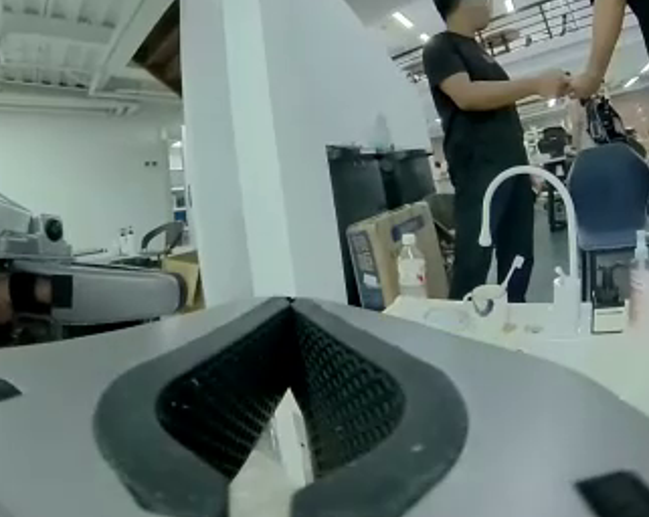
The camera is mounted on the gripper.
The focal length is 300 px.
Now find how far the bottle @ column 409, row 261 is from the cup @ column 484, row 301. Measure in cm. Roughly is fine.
About 20cm.

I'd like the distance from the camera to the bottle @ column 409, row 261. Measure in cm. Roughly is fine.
About 78cm.

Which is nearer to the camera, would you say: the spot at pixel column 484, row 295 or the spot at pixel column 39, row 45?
The spot at pixel column 484, row 295.

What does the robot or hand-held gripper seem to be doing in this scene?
Possibly handling items at a sink counter.

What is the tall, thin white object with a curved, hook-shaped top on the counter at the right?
It is a white gooseneck faucet.

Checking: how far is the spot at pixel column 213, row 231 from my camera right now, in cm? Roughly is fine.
About 168cm.

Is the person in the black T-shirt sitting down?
No, they are standing.

